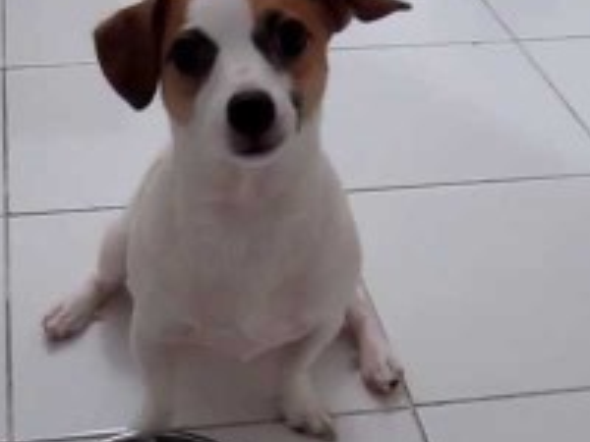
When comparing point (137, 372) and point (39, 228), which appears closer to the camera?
point (137, 372)

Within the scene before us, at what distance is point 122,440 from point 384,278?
1.57 feet

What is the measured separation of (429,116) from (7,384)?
2.79 feet

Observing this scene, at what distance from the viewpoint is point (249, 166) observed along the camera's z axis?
40.2 inches

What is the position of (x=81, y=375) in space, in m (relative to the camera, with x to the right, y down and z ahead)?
(-0.25, 0.18, 1.28)

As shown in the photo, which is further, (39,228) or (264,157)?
(39,228)

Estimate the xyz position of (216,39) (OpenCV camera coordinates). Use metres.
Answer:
(-0.07, -0.16, 1.00)

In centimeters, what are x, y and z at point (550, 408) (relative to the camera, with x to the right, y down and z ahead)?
(29, 21, 128)

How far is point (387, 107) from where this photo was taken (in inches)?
72.4

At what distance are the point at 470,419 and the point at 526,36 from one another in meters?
1.00

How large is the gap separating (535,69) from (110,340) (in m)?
0.97

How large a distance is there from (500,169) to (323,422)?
615 mm

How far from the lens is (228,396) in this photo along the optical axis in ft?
4.17

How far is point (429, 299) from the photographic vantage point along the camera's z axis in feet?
4.69

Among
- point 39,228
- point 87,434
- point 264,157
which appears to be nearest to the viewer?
point 264,157

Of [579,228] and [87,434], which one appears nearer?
[87,434]

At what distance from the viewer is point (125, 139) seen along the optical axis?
173 centimetres

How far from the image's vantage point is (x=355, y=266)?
3.85ft

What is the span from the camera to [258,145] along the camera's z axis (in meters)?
0.97

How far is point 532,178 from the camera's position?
1.67m

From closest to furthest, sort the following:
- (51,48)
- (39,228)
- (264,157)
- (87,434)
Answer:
(264,157)
(87,434)
(39,228)
(51,48)

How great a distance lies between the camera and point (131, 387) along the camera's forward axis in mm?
1272

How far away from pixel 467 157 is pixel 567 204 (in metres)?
0.18
